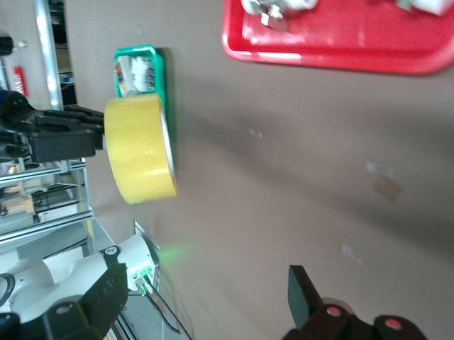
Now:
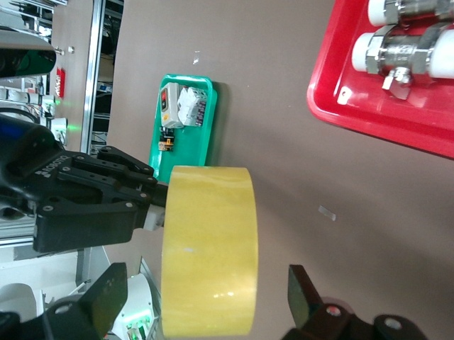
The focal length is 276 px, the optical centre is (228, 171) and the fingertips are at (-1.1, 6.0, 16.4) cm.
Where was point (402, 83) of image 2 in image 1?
[278, 18]
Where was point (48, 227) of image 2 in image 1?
[38, 145]
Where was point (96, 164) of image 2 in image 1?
[62, 113]
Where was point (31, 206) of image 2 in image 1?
[24, 141]
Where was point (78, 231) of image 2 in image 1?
[57, 149]
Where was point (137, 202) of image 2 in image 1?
[95, 130]
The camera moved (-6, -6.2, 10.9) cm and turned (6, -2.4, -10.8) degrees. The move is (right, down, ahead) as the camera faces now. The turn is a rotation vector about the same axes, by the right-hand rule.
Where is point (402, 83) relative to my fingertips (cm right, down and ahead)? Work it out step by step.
Match in image 1: (278, 18)
Lens distortion: small
Corrected for the turn = (278, 18) rotated by (-6, 2.4, 10.8) degrees = (311, 65)
Disparity in x = 311 - 402 = -91 px
Pixels from centre = 311 - 228 = 83 px
Depth = (focal length × move right - pixels from centre × move ahead) / disparity = (276 × (-6) - 83 × 10.9) / (-91) = (-1656 - 904.7) / (-91) = -2560.7 / (-91) = 28.1 cm
Right of the camera ≈ 18.0 cm
Down from the camera ≈ -9.1 cm
Offset = (right, down, depth) - fingertips = (18.0, -9.1, 28.1) - (-1.1, 6.0, 16.4) = (19.1, -15.1, 11.7) cm
Would closing now pinch that exact spot? no
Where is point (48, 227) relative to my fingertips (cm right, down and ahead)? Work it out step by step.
Match in image 1: (38, 145)
Lens distortion: small
Corrected for the turn = (38, 145) rotated by (-6, 2.4, 10.8) degrees = (62, 141)
Disparity in y = 141 - 227 = -86 px
Pixels from centre = 141 - 171 = -30 px
Depth = (focal length × move down - pixels from centre × move ahead) / disparity = (276 × (-6.2) - (-30) × 10.9) / (-86) = (-1711.2 - (-327)) / (-86) = -1384.2 / (-86) = 16.1 cm
Right of the camera ≈ -10.7 cm
Down from the camera ≈ 3.3 cm
Offset = (right, down, depth) - fingertips = (-10.7, 3.3, 16.1) - (-1.1, 6.0, 16.4) = (-9.6, -2.7, -0.3) cm
Would closing now pinch that exact spot? no
